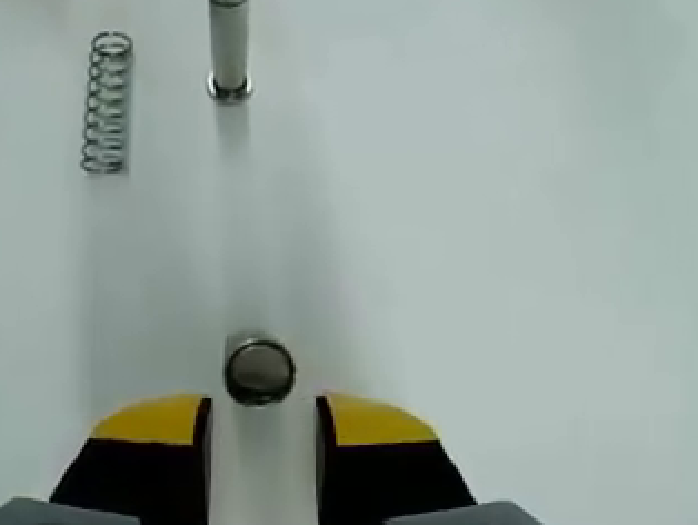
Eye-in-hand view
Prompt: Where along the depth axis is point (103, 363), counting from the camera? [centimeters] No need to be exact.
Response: 13 centimeters

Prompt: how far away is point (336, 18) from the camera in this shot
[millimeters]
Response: 171 millimeters

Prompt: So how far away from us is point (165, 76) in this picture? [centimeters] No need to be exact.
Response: 15 centimeters

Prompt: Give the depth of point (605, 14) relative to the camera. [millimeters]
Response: 213 millimeters

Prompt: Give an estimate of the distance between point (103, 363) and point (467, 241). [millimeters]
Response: 131 millimeters

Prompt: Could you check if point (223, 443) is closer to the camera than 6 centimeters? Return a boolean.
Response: False

